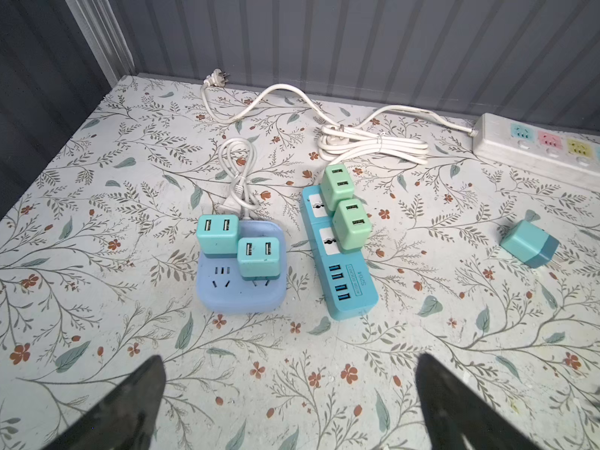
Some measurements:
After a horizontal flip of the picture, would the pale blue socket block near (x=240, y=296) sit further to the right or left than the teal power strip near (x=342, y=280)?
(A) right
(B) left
(A)

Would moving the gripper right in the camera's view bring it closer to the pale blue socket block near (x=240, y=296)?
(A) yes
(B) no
(B)

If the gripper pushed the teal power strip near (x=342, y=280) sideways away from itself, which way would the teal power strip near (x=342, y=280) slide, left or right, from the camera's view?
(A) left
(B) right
(B)

